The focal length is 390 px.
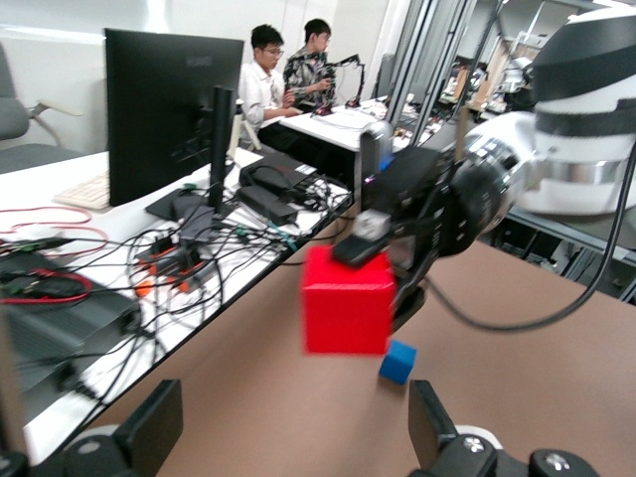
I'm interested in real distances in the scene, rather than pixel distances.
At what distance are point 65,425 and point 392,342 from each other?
525 millimetres

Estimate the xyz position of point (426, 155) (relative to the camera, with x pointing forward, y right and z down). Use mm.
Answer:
(303, 83, -69)

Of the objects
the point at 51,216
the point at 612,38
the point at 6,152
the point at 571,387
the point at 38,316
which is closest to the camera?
the point at 612,38

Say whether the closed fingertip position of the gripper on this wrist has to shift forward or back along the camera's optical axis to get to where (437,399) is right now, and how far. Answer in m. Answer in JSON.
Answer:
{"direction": "back", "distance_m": 0.032}

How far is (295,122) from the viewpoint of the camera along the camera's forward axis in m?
2.644

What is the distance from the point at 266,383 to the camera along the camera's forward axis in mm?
636

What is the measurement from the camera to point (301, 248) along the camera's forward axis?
104.2 centimetres

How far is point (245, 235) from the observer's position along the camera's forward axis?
980 mm

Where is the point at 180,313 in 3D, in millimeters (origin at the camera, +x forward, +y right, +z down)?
(712, -261, 132)

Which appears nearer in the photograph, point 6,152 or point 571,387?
point 571,387

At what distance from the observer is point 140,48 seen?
0.701 m

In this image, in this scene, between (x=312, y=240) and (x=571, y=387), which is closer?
(x=571, y=387)

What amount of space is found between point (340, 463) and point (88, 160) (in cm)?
111.7

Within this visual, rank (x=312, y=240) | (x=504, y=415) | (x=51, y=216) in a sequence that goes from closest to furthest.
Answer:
(x=504, y=415) < (x=51, y=216) < (x=312, y=240)

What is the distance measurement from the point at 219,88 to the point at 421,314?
73.4 cm

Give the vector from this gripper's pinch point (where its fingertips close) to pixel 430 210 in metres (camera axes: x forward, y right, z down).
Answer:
(0.136, 0.096, -0.088)

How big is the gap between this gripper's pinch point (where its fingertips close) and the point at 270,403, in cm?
48.4

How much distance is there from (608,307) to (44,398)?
1451 mm

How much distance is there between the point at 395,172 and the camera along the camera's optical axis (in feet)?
0.956

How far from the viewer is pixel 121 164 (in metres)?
0.757

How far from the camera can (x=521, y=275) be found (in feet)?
4.096

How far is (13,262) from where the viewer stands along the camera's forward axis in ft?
2.104

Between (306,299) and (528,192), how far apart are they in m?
0.262

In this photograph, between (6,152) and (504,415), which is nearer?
(504,415)

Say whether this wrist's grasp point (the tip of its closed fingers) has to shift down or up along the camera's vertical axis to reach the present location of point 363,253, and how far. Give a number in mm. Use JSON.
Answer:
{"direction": "up", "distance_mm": 55}

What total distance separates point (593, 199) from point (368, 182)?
0.214 meters

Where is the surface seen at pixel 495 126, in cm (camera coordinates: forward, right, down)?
(37.6, 17.1, -11.4)
